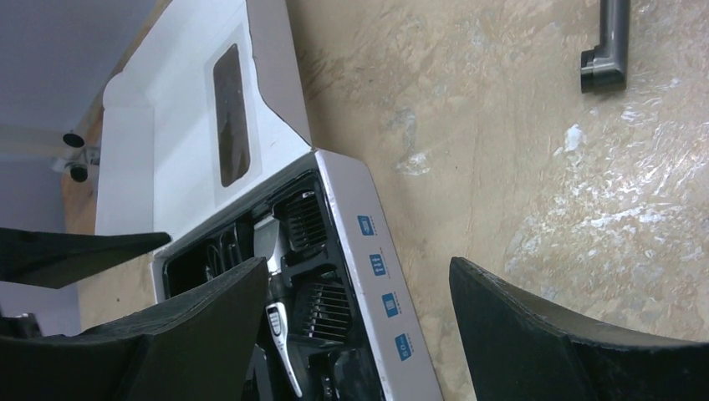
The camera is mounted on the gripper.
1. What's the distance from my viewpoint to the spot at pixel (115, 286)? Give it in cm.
around 60.3 centimetres
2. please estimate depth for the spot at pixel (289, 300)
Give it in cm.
around 29.2 centimetres
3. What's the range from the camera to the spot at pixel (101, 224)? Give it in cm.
around 38.1 centimetres
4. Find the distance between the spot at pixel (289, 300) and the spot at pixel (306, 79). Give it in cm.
around 21.2 centimetres
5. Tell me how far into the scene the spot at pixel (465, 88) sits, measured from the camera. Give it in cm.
around 26.3 centimetres
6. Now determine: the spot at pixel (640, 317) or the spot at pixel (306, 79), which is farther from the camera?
the spot at pixel (306, 79)
